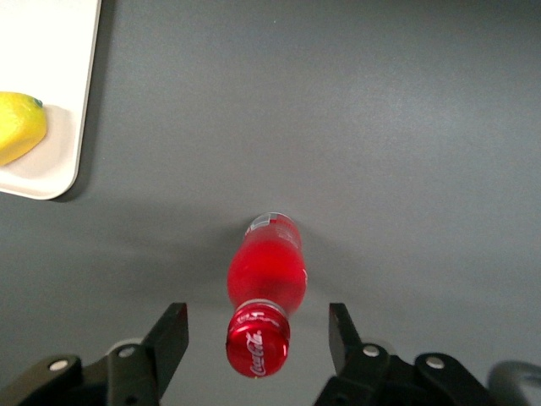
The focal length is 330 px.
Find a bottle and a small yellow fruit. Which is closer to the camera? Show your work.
Bottle: pixel (267, 272), depth ~ 17.9 cm
Small yellow fruit: pixel (23, 120), depth ~ 26.4 cm
Depths: 17.9 < 26.4
Closer to the camera: bottle
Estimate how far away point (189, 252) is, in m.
0.32
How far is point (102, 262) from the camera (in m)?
0.32
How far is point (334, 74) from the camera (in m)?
0.29
